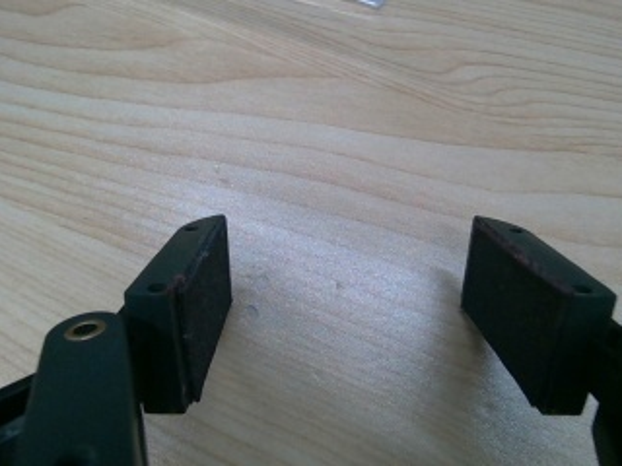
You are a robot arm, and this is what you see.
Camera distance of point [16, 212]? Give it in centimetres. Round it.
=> 12 centimetres
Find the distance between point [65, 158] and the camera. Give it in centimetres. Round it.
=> 13 centimetres
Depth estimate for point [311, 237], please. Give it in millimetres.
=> 119 millimetres
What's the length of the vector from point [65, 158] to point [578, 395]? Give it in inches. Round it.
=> 6 inches
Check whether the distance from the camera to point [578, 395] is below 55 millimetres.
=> no
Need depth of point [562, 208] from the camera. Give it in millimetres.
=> 123 millimetres
